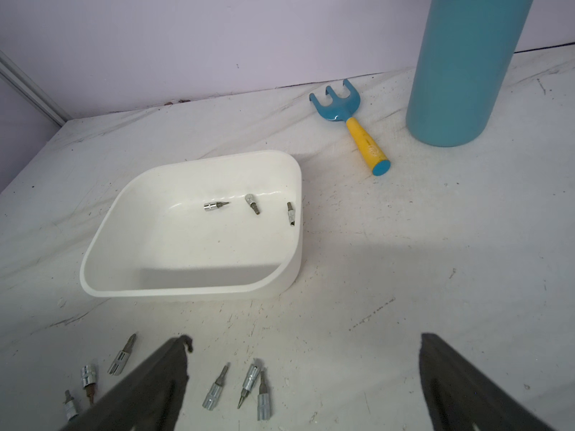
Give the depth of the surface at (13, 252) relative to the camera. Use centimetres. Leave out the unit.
42.8
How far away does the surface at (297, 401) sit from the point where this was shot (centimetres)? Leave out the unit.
21.5
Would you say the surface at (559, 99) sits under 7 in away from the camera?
No.
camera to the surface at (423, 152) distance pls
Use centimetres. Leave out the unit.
31.7
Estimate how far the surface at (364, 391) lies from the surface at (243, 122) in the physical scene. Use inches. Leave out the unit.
16.7
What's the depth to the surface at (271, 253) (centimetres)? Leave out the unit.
29.5
